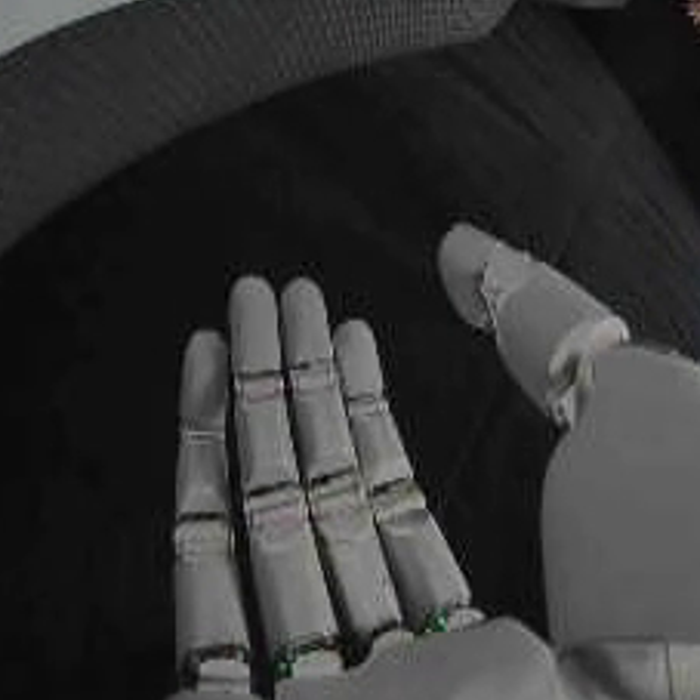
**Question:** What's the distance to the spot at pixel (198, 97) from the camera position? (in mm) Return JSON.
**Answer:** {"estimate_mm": 269}

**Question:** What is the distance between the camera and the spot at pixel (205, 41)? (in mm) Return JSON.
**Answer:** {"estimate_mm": 235}

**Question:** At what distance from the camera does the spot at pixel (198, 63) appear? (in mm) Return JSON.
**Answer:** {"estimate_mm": 245}

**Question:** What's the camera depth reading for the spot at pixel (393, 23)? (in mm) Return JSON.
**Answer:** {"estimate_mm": 394}

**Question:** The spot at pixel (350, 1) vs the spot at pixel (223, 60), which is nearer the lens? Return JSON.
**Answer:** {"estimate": "spot at pixel (223, 60)"}

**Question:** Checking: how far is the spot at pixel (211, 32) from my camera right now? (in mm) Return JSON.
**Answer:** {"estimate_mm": 233}

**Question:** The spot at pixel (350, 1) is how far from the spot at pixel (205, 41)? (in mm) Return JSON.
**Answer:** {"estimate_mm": 144}

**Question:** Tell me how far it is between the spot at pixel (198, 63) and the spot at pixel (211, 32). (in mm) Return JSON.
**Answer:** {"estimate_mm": 18}

